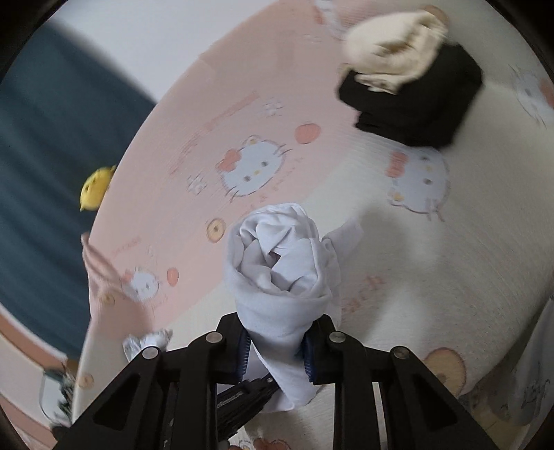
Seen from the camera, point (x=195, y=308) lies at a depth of 46cm.
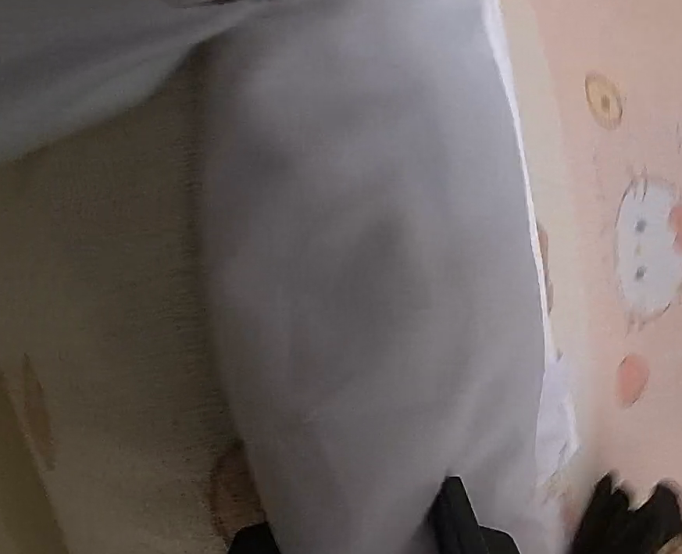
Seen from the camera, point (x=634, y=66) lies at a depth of 50cm.
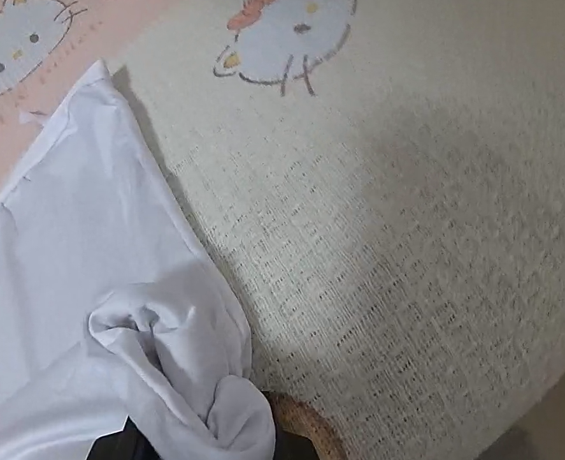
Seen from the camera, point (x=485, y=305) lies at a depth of 10cm.
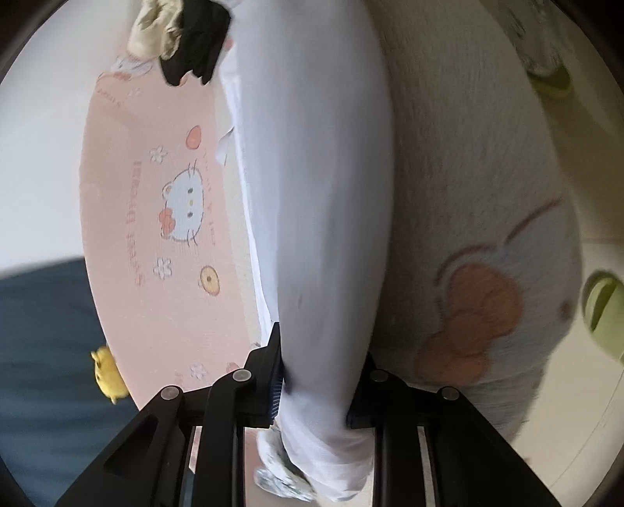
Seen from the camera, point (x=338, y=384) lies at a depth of 7cm.
